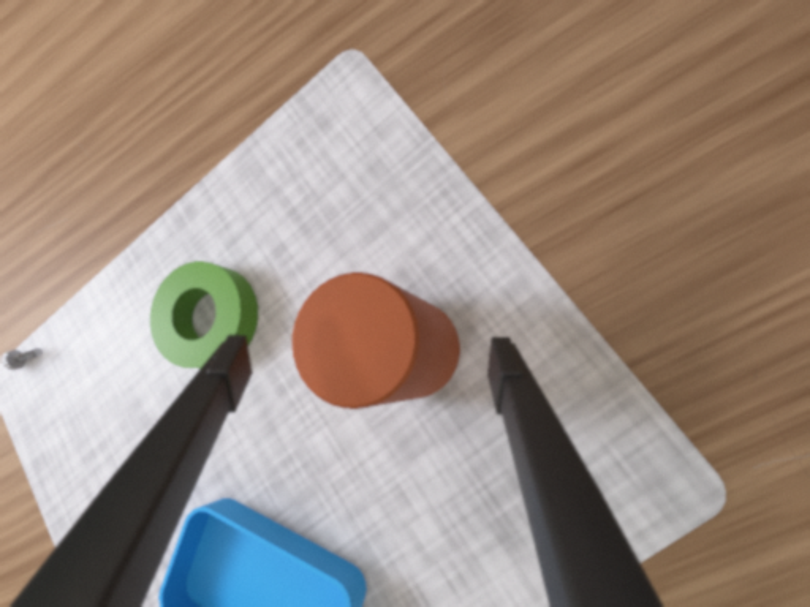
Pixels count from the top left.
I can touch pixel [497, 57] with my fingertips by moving 6.4 cm to the right, 7.2 cm up and 19.2 cm forward.
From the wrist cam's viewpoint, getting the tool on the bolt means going down.
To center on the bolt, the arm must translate left.
